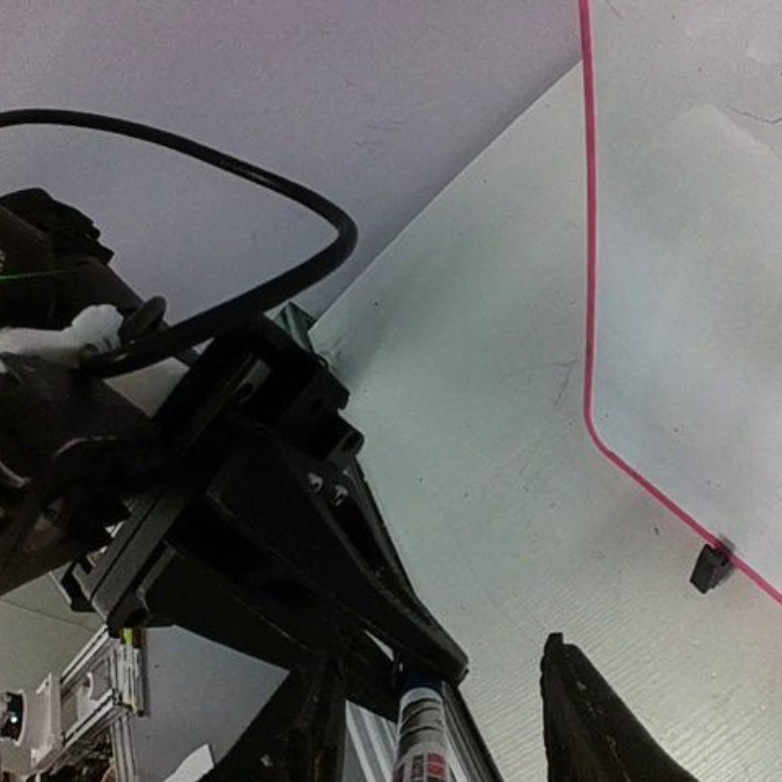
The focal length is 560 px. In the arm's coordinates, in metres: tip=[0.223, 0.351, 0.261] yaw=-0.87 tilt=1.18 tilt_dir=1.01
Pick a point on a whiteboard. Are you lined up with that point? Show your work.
Whiteboard: pixel (781, 346)
Going straight down, the gripper lands at: (716, 687)
Error right in the picture ~ 0.083 m
Error up in the picture ~ 0.121 m
Picture right, in the arm's axes = (cos(yaw), sin(yaw)) = (cos(-0.87), sin(-0.87)) = (0.645, -0.764)
Picture up, in the arm's axes = (-sin(yaw), cos(yaw)) = (0.764, 0.645)
Move = error right * picture right + error up * picture up = 0.083 * (0.645, -0.764) + 0.121 * (0.764, 0.645) = (0.146, 0.015) m
Target = tip + move = (0.223, 0.351) + (0.146, 0.015) = (0.369, 0.366) m
Length of the move = sqrt(0.146**2 + 0.015**2) = 0.147 m
Lined up (within 0.02 m)? 0.147 >= 0.02, so no
